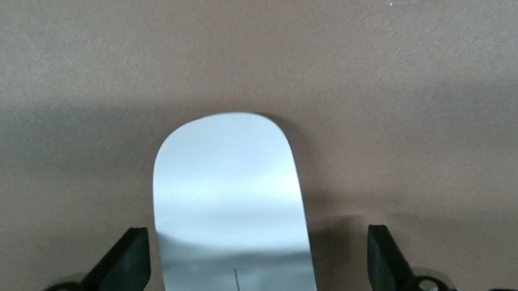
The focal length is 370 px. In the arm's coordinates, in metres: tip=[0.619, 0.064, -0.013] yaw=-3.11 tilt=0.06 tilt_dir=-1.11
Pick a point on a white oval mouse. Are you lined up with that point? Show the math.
White oval mouse: pixel (233, 232)
Where the gripper would land: (260, 233)
Gap right in the image ≈ -0.009 m
Gap up in the image ≈ 0.008 m
Image right, in the arm's axes = (cos(yaw), sin(yaw)) = (cos(-3.11), sin(-3.11)) = (-1.000, -0.032)
Image up, in the arm's axes = (-sin(yaw), cos(yaw)) = (0.032, -1.000)
Move = gap right × image right + gap up × image up = -0.009 × (-1.000, -0.032) + 0.008 × (0.032, -1.000) = (0.009, -0.008) m
Target = tip + move = (0.619, 0.064) + (0.009, -0.008) = (0.628, 0.056) m
Length of the move = √(0.009² + (-0.008)²) = 0.012 m
Lined up (within 0.02 m)? 0.012 < 0.02, so yes
